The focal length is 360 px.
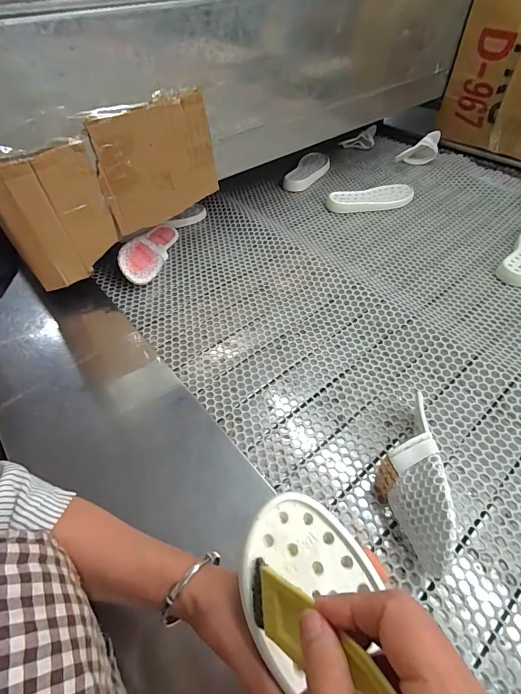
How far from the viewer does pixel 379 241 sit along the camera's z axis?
86.1 centimetres

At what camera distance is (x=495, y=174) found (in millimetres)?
1062

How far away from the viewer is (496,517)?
17.40 inches

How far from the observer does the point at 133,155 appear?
623 mm

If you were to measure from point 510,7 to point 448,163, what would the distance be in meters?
0.374

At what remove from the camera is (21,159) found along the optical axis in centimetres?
52.7

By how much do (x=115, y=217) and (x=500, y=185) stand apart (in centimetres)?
104.1

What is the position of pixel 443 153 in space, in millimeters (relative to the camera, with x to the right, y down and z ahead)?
(597, -630, 1159)

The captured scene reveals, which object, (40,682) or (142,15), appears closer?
(40,682)

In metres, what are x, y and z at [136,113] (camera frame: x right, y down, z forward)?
(-0.207, -0.390, 0.594)

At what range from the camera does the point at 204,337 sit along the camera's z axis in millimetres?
666

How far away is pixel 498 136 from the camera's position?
107.0 cm

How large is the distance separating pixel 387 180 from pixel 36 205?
95.1 cm

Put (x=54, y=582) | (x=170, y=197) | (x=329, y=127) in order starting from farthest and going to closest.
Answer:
(x=329, y=127) > (x=170, y=197) > (x=54, y=582)

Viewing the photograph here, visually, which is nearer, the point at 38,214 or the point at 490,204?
the point at 38,214

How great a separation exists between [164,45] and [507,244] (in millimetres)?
810

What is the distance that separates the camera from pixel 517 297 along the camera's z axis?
27.89 inches

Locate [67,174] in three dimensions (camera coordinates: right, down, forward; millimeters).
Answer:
(-312, -280, 574)

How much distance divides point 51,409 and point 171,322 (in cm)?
25.5

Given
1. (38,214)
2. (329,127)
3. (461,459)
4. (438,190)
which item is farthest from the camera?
(438,190)

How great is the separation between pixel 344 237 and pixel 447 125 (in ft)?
2.166

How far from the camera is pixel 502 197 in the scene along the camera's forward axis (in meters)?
0.966

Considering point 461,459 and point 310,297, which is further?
point 310,297
